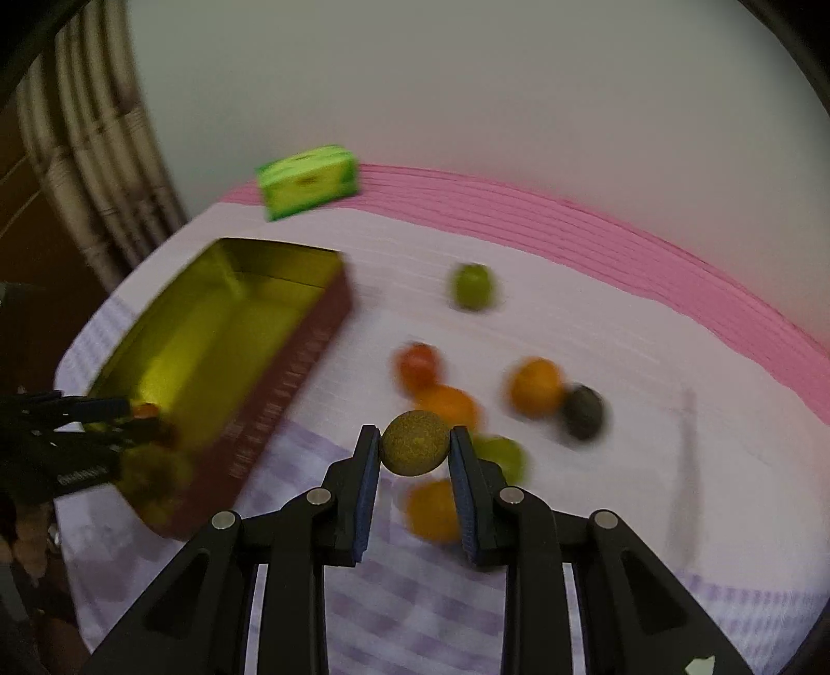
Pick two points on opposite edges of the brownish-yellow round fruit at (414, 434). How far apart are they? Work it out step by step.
Actual size ≈ 2.5 cm
Endpoints: (412, 476), (416, 409)
Size in pixels = √((416 − 412)² + (476 − 409)²) = 67 px
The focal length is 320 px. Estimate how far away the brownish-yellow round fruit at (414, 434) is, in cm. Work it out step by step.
Depth = focal length × actual size ÷ size in pixels = 320 × 2.5 ÷ 67 = 11.9 cm
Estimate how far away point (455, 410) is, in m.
0.163
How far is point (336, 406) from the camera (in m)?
0.206
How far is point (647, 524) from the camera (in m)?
0.140
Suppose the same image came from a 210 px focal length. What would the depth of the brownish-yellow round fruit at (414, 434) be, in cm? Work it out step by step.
Depth = focal length × actual size ÷ size in pixels = 210 × 2.5 ÷ 67 = 7.8 cm
